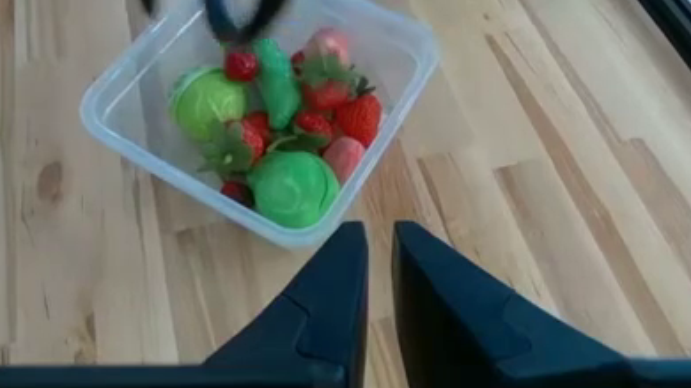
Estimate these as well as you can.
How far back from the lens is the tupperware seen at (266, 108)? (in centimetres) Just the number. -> 38.3
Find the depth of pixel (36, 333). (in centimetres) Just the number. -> 33.7
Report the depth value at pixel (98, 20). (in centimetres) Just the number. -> 45.0
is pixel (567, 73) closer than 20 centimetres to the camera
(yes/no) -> no
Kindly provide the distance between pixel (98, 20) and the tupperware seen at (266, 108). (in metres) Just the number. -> 0.183
